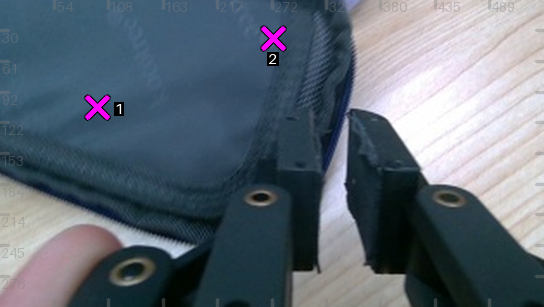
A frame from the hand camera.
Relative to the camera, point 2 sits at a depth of 13.4 cm.
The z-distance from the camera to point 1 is 14.0 cm.
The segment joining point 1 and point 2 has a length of 6.9 cm.
